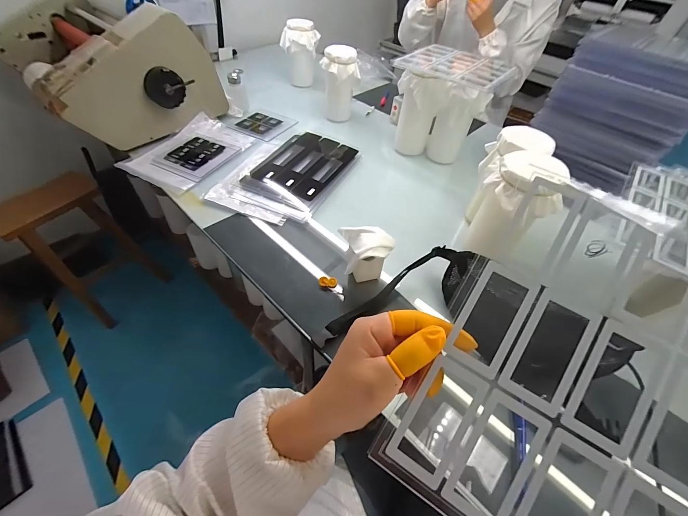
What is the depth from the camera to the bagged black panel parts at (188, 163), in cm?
85.4
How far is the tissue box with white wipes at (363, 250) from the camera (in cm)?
55.9
